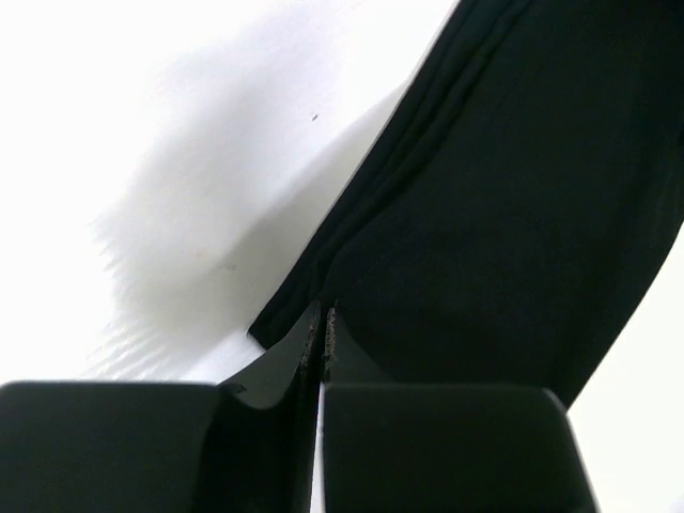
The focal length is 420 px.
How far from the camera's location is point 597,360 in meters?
0.238

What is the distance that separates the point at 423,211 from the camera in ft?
0.596

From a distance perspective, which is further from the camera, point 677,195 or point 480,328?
point 677,195

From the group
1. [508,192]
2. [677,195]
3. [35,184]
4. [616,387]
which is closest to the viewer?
[35,184]

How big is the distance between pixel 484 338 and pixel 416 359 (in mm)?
37

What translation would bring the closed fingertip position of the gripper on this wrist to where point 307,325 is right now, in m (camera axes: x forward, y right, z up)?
(-0.032, -0.004, -0.001)

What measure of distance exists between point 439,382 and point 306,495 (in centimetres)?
13.7

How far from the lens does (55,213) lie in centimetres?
13.5

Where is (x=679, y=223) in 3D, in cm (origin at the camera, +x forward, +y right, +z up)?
(23.9, 19.4, 2.1)

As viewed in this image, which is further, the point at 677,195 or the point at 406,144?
the point at 677,195

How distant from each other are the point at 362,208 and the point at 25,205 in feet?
0.381

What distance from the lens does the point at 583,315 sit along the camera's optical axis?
222 mm

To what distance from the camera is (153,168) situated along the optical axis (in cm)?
14.3

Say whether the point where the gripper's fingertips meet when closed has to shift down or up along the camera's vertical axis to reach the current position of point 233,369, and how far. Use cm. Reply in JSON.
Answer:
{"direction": "down", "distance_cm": 2.7}

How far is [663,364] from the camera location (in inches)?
10.67

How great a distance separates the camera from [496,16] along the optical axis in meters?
0.182

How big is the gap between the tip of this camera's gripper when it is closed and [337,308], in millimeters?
26

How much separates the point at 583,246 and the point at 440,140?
0.329 ft

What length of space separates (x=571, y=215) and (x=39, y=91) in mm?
228

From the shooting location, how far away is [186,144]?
14.5 cm

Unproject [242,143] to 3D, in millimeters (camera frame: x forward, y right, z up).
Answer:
(152, -36, 42)

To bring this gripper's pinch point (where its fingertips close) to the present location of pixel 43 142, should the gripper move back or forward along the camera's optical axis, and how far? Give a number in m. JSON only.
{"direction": "back", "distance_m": 0.019}

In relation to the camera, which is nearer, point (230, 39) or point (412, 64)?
point (230, 39)

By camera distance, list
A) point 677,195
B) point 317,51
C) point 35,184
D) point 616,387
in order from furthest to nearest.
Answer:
point 616,387, point 677,195, point 317,51, point 35,184

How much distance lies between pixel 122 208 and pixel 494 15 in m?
0.171

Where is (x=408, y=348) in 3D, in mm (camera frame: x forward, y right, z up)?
(189, 30, -40)

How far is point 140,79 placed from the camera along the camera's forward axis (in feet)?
0.449
